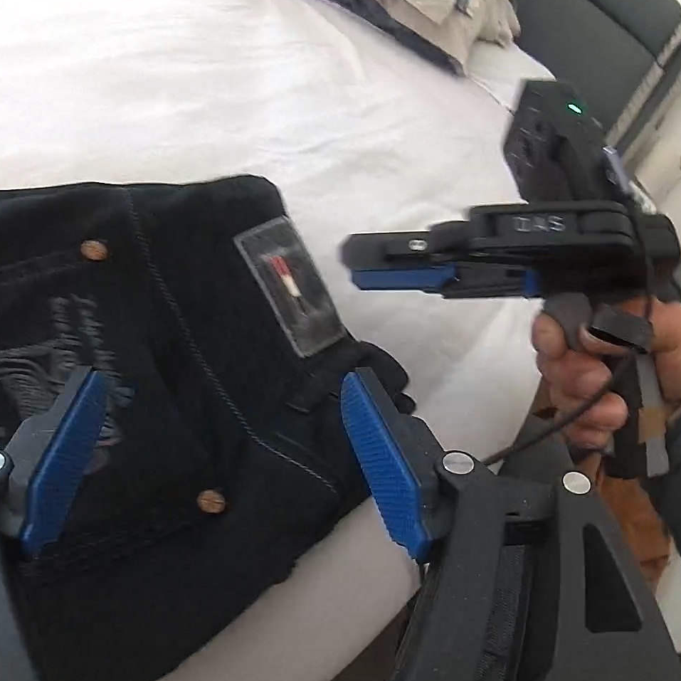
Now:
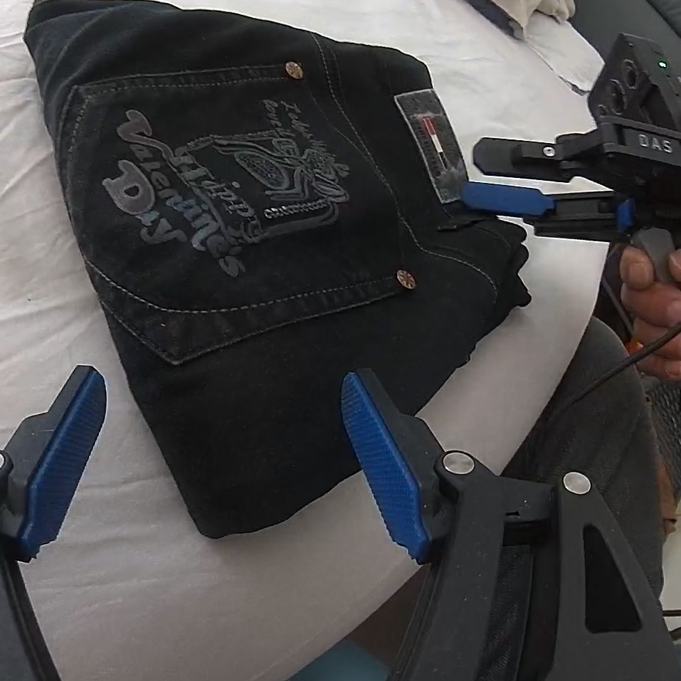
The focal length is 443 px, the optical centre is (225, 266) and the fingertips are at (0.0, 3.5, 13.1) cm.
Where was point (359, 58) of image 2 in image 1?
[186, 206]
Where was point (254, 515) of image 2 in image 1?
out of view
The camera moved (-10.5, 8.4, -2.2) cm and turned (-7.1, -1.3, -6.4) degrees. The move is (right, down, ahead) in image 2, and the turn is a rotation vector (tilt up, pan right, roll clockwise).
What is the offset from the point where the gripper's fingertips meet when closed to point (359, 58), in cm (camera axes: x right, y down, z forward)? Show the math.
Same point in image 1: (186, 206)
Lens distortion: too large to triangulate
Depth by eye ≈ 26.4 cm
Right of the camera ≈ 9.0 cm
Down from the camera ≈ -13.9 cm
Offset = (right, down, depth) - fingertips = (9.0, -13.9, 26.4) - (0.0, 3.5, 13.1) = (9.0, -17.4, 13.3) cm
Is that point where the fingertips would close? no
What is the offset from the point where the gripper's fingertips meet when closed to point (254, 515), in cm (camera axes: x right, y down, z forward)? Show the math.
Same point in image 1: out of view, so can't triangulate
Depth by eye ≈ 16.3 cm
Right of the camera ≈ 1.2 cm
Down from the camera ≈ 10.4 cm
Offset = (right, down, depth) - fingertips = (1.2, 10.4, 16.3) - (0.0, 3.5, 13.1) = (1.2, 6.9, 3.2) cm
Is that point where the fingertips would close? no
